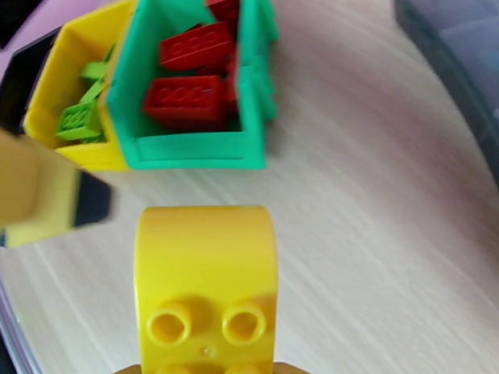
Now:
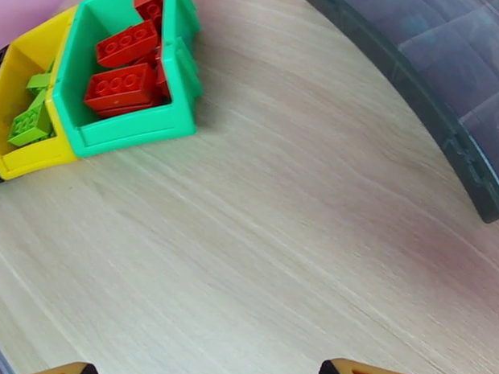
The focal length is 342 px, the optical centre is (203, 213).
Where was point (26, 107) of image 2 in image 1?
[78, 99]
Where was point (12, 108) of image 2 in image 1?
[62, 97]
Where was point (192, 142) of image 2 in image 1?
[260, 174]
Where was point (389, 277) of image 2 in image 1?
[432, 355]
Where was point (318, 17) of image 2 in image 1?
[408, 46]
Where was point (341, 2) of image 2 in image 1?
[439, 41]
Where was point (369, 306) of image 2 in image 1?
out of view
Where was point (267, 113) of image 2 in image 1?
[344, 153]
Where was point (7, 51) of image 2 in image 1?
[60, 34]
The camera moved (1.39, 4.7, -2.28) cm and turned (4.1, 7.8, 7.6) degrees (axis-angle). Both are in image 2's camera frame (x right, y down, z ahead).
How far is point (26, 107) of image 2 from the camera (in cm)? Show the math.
Same point in image 1: (78, 99)
Lens distortion: too large to triangulate
Estimated depth ~ 37.0 cm
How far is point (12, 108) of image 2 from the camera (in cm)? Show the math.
Same point in image 1: (62, 97)
Lens distortion: too large to triangulate
Estimated depth ~ 34.5 cm
